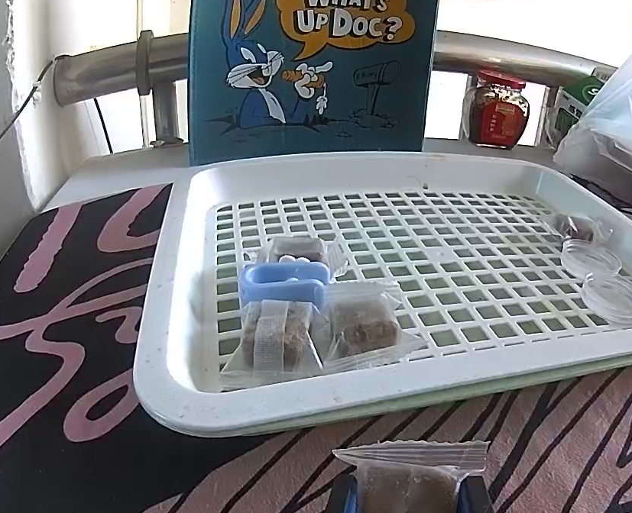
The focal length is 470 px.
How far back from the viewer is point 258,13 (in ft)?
1.444

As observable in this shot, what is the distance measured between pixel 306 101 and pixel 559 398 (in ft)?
1.313

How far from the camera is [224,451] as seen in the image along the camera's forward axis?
0.166 meters

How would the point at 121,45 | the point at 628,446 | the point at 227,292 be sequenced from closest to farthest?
the point at 628,446 < the point at 227,292 < the point at 121,45

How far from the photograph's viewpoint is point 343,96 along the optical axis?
49.2 centimetres

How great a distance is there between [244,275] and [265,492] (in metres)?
0.099

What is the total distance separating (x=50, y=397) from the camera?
0.625 ft

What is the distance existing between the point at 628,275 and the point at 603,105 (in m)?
0.310

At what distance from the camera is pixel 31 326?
0.238 meters

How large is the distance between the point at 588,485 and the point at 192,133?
460 millimetres

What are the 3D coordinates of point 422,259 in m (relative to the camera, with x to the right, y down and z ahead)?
(0.062, 0.001, 0.272)

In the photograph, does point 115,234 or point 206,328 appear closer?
point 206,328

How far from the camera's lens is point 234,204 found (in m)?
0.346

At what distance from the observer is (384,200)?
351mm

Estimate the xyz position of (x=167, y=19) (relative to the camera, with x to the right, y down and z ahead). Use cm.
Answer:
(-50.0, -78.4, 133.7)

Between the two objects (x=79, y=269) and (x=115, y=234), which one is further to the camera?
(x=115, y=234)

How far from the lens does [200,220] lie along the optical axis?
30.5 cm

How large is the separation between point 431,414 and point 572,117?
540 mm

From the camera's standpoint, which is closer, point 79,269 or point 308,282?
point 308,282

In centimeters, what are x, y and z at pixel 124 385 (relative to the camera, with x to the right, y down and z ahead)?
(-8.9, 5.3, 19.7)

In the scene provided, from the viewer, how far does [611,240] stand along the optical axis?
0.298 metres

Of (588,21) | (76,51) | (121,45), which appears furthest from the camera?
(588,21)
